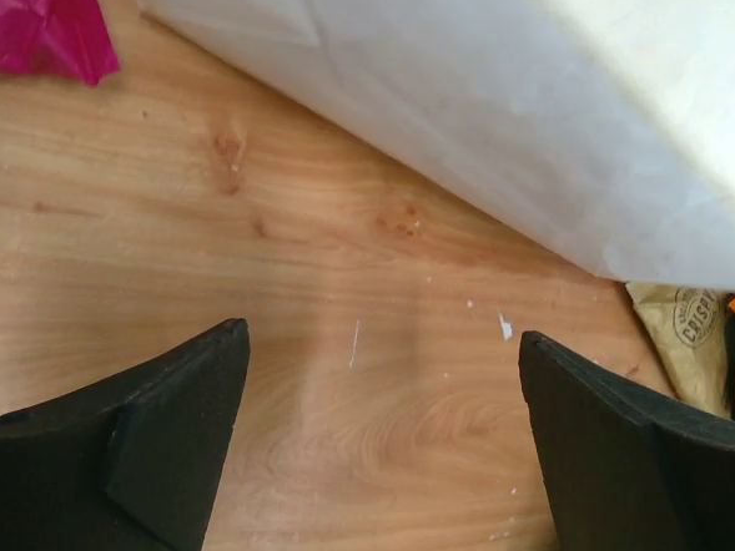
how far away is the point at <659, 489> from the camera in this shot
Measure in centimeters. 7.1 cm
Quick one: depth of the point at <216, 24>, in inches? 6.9 in
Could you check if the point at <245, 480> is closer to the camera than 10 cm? no
